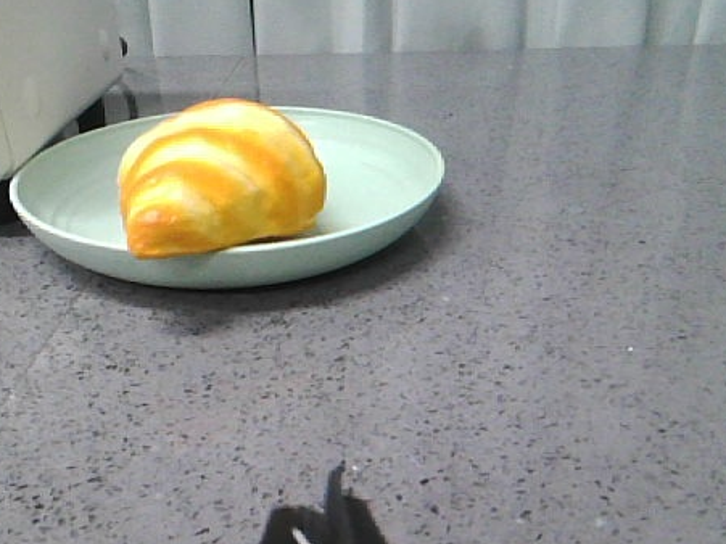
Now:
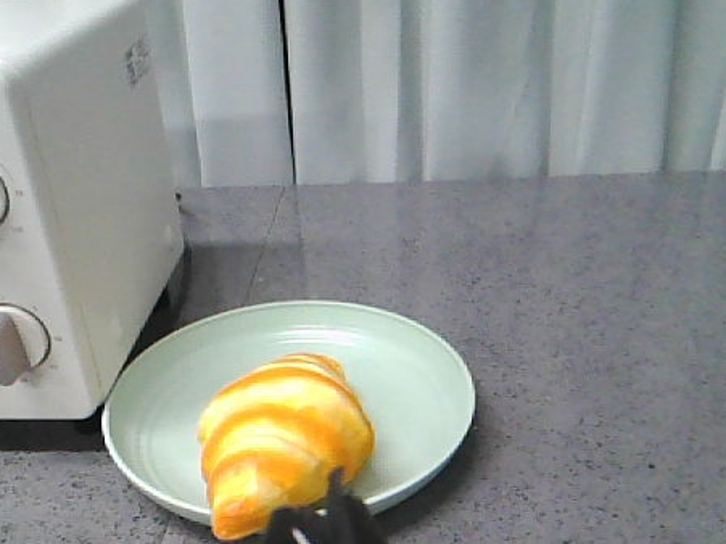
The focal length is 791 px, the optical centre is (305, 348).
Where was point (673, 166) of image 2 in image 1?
[656, 39]
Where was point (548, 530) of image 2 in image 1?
[525, 290]
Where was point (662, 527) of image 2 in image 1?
[656, 286]
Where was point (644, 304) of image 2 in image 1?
[630, 130]
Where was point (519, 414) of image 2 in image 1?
[493, 207]
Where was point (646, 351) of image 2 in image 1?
[633, 162]
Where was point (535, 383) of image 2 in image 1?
[511, 185]
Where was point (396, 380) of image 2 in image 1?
[357, 177]
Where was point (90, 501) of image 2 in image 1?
out of view
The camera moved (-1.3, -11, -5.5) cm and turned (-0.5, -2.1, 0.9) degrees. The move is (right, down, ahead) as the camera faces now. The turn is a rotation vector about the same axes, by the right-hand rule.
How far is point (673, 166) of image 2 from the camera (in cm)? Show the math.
Same point in image 1: (656, 39)
Lens distortion: small
With the camera's turn undone = (656, 39) rotated by (0.5, 2.1, -0.9) degrees = (688, 20)
Shift in y = 20 - 166 = -146 px
Pixels from centre = 20 - 348 = -328 px
Depth = (focal length * move down - pixels from centre * move ahead) / shift = (791 * (-11) - (-328) * (-5.5)) / (-146) = (-8701 - 1804) / (-146) = -10505 / (-146) = 72.0 cm
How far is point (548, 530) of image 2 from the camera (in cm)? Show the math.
Same point in image 1: (525, 290)
Lens distortion: small
With the camera's turn undone = (525, 290) rotated by (0.5, 2.1, -0.9) degrees = (556, 279)
Shift in y = 279 - 530 = -251 px
Pixels from centre = 279 - 348 = -69 px
Depth = (focal length * move down - pixels from centre * move ahead) / shift = (791 * (-11) - (-69) * (-5.5)) / (-251) = (-8701 - 379.5) / (-251) = -9080.5 / (-251) = 36.2 cm
